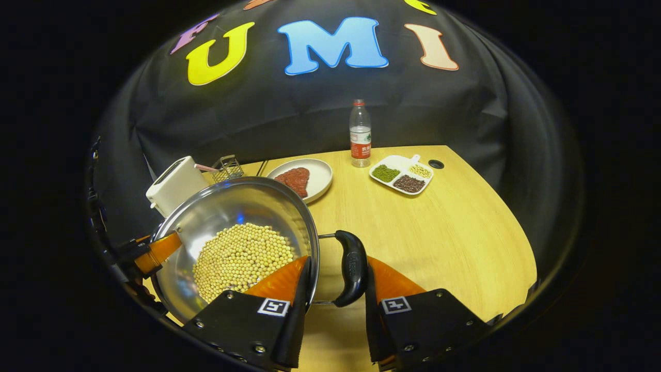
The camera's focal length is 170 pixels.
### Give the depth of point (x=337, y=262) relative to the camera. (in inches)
Point (x=337, y=262) sits about 10.5 in away.

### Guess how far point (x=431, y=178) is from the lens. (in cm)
40.6 cm.

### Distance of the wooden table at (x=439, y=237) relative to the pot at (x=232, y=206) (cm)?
About 38.1 cm apart.

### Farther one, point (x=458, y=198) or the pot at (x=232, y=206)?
Point (x=458, y=198) is more distant.

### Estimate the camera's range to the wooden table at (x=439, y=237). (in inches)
10.4 in or so.

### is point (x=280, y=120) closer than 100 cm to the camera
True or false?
True

